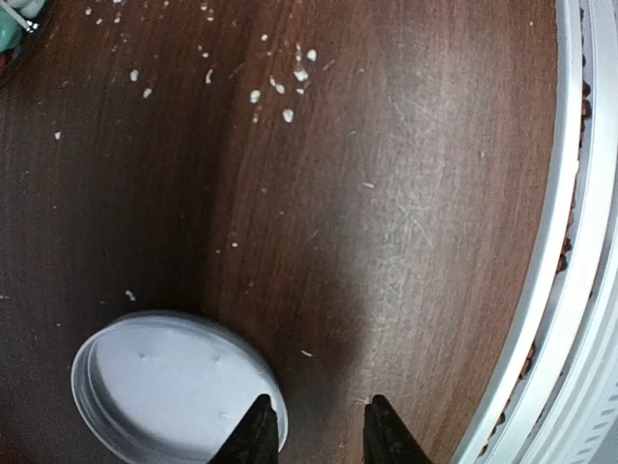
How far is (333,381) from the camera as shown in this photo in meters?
0.119

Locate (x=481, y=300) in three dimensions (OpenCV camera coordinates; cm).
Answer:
(6.4, 2.3, 11.5)

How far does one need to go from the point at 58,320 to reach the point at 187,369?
67 millimetres

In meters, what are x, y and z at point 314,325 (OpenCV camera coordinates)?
(-0.001, 0.030, 0.114)

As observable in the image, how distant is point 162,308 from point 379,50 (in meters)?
0.122

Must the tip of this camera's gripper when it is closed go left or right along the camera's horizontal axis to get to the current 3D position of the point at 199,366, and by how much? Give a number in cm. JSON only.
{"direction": "left", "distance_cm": 4.6}

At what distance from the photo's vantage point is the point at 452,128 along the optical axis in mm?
104

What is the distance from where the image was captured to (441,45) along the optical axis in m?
0.098

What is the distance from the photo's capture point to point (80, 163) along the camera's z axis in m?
0.100

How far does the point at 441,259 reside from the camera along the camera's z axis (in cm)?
11.2

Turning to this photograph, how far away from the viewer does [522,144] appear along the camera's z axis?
105 mm

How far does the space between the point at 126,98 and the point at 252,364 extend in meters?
0.109

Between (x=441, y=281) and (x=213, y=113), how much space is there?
3.94 inches

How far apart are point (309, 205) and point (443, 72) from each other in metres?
0.069

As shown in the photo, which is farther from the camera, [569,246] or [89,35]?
[569,246]

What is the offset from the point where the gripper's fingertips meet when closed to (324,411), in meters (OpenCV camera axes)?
(0.002, 0.017, 0.028)

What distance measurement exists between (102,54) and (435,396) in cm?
19.5

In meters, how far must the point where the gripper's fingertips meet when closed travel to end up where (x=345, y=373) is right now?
0.027

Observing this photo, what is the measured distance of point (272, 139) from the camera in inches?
4.04

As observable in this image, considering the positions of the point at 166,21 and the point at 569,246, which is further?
the point at 569,246

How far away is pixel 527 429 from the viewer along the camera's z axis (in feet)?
0.428

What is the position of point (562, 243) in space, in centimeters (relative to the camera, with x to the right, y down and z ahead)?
(10.5, 0.1, 11.3)

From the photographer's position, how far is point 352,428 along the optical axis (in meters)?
0.124

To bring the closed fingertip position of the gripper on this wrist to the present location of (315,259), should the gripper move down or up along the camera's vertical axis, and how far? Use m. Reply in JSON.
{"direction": "up", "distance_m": 0.047}
